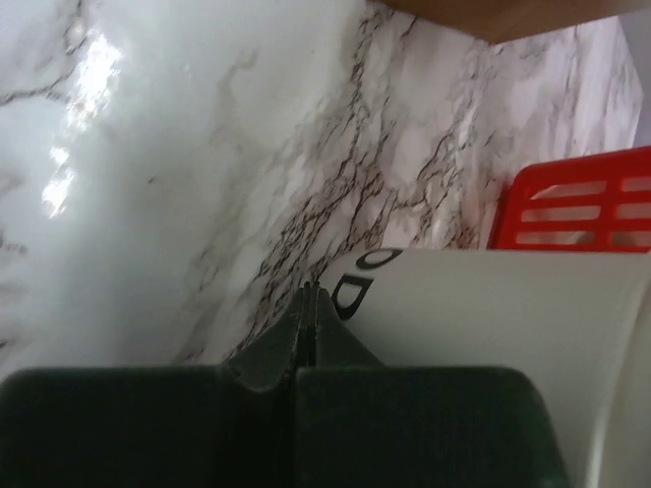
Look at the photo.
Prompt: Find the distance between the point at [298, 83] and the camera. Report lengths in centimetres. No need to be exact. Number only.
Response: 15

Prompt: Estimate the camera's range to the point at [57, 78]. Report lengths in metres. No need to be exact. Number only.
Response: 0.10

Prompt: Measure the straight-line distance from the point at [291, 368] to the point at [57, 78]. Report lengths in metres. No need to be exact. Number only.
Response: 0.10

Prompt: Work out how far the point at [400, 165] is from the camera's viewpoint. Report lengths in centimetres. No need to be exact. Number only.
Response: 20

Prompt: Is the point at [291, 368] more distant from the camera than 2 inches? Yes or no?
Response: Yes

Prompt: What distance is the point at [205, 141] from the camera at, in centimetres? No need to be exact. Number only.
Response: 13

